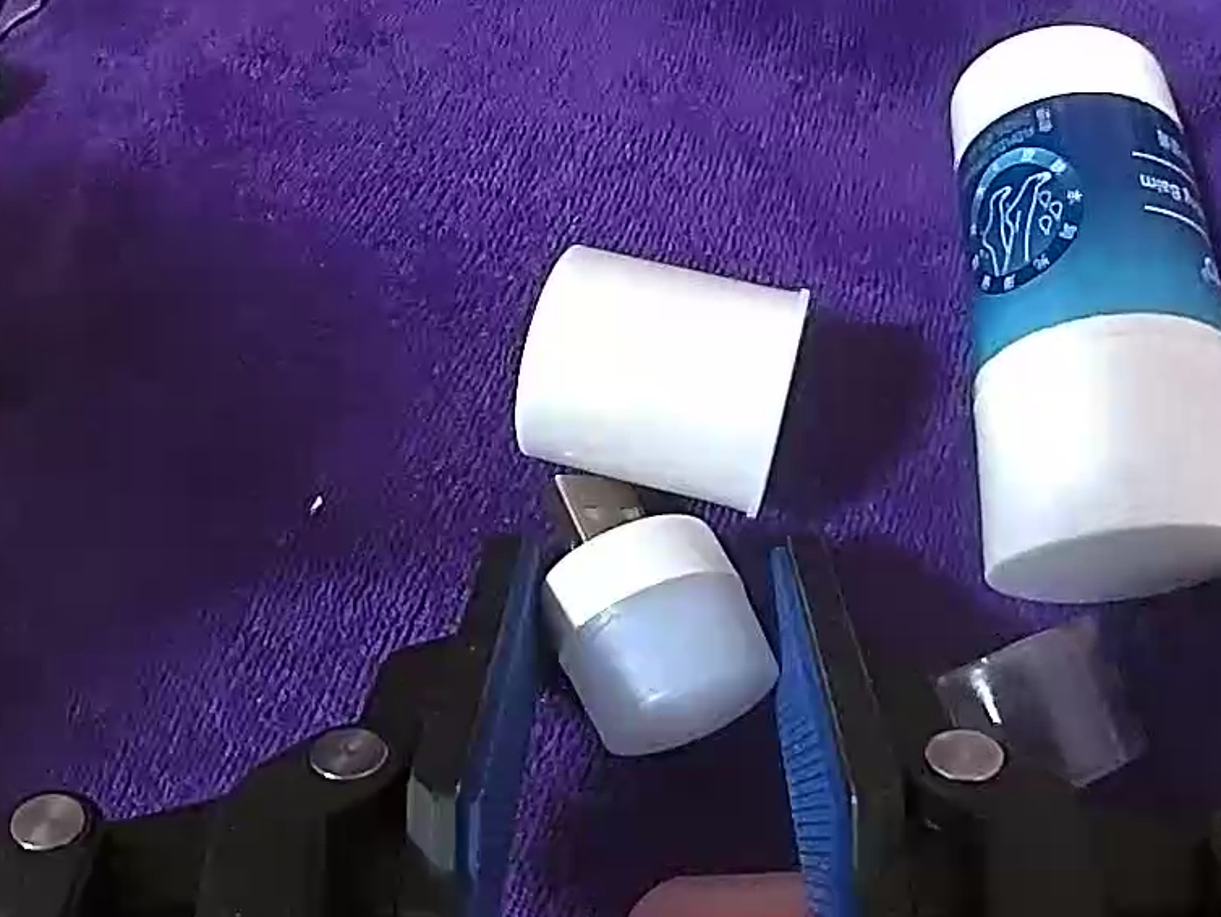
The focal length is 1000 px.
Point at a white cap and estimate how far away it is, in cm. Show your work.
Pixel: (650, 370)
Edges: (526, 341), (785, 404)
Span in the image = √((785 - 526)² + (404 - 341)²) = 267 px
Physical span ≈ 3.1 cm
Depth = focal length · physical span / span in the image = 1000 · 3.1 / 267 = 11.6 cm
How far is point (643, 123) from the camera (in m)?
0.163
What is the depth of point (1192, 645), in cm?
11.4
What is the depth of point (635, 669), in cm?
10.3
